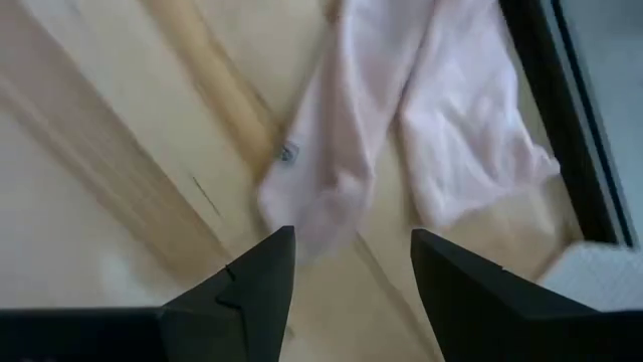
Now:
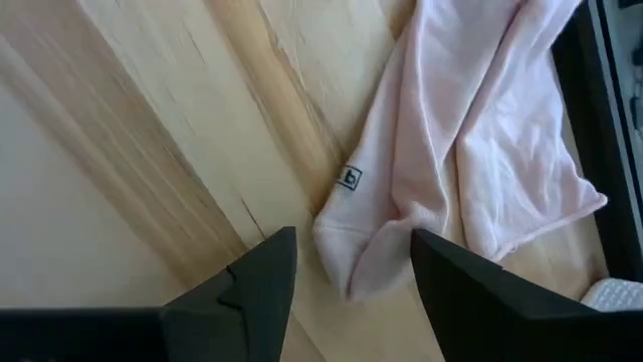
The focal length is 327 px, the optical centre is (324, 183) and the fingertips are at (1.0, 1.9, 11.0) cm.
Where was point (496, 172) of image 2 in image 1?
[443, 144]
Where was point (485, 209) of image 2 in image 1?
[433, 180]
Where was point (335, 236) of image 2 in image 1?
[277, 205]
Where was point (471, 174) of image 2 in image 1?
[415, 146]
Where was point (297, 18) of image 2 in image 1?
[233, 16]
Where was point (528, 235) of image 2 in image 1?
[482, 203]
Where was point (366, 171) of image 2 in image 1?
[303, 146]
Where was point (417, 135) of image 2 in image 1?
[346, 115]
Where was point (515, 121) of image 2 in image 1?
[463, 92]
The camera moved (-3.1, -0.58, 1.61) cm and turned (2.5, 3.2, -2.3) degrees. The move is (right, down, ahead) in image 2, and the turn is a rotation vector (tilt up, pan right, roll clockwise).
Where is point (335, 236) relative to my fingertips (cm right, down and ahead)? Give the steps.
Same point in image 1: (277, 205)
Lens distortion: small
Corrected for the turn = (277, 205) rotated by (-2.5, -3.2, 2.3) degrees = (257, 217)
Shift in x = 257 − 335 = -78 px
Pixels from centre = 257 − 324 = -67 px
Depth = (focal length × move right − pixels from centre × move ahead) ÷ shift = (327 × (-3.1) − (-67) × 1.61) ÷ (-78) = (-1013.7 − (-107.87)) ÷ (-78) = -905.83 ÷ (-78) = 11.6 cm
Right of the camera = (x − centre x) × depth ÷ focal length = (335 − 324) × 11.6 ÷ 327 = 0.4 cm
Down from the camera = (y − centre y) × depth ÷ focal length = (236 − 183) × 11.6 ÷ 327 = 1.9 cm
From the fingertips = (right, down, depth) − fingertips = (0.4, 1.9, 11.6) − (1.0, 1.9, 11.0) = (-0.6, 0.0, 0.6) cm
Between the fingers? maybe
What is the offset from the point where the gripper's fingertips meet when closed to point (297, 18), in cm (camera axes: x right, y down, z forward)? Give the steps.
Same point in image 1: (233, 16)
Lens distortion: small
Corrected for the turn = (233, 16) rotated by (-2.5, -3.2, 2.3) degrees = (222, 27)
Shift in x = 222 − 297 = -75 px
Pixels from centre = 222 − 324 = -102 px
Depth = (focal length × move right − pixels from centre × move ahead) ÷ shift = (327 × (-3.1) − (-102) × 1.61) ÷ (-75) = (-1013.7 − (-164.22)) ÷ (-75) = -849.48 ÷ (-75) = 11.3 cm
Right of the camera = (x − centre x) × depth ÷ focal length = (297 − 324) × 11.3 ÷ 327 = -0.9 cm
Down from the camera = (y − centre y) × depth ÷ focal length = (18 − 183) × 11.3 ÷ 327 = -5.7 cm
From the fingertips = (right, down, depth) − fingertips = (-0.9, -5.7, 11.3) − (1.0, 1.9, 11.0) = (-1.9, -7.6, 0.3) cm
Between the fingers? no
